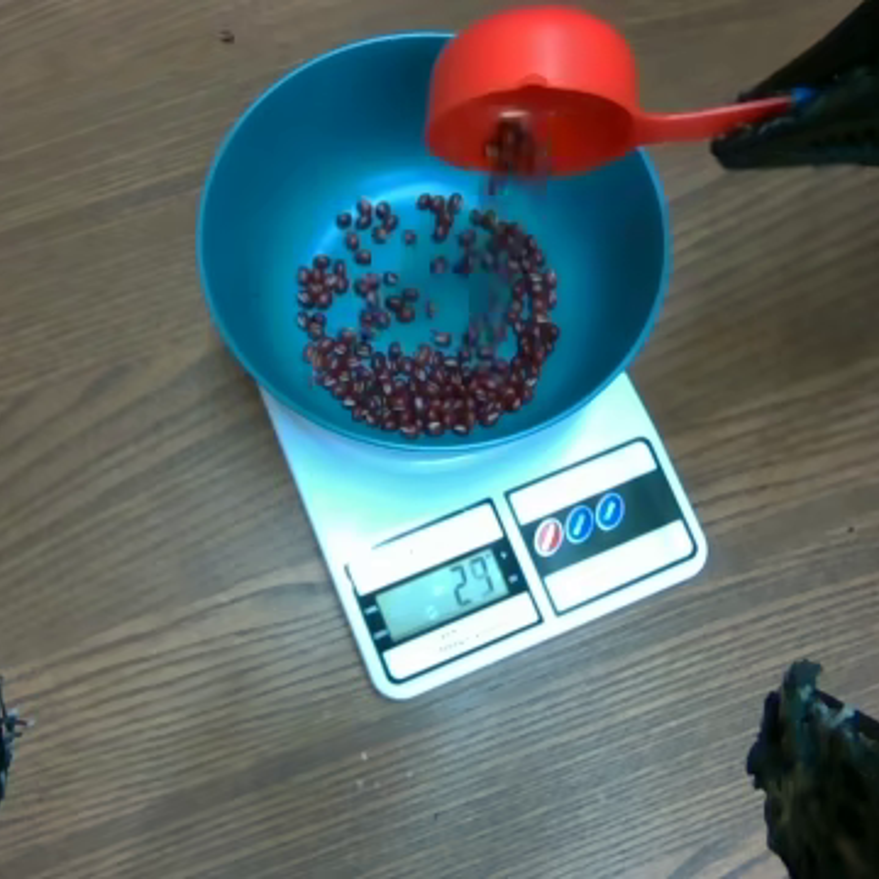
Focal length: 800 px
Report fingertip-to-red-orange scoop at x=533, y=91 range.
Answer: 17.9 centimeters
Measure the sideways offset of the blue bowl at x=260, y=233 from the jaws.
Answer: 5.3 centimeters to the left
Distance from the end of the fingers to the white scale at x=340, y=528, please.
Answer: 23.7 centimeters
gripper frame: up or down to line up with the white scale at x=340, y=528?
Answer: down
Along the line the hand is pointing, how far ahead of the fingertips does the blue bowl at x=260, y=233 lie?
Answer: 25.0 centimeters
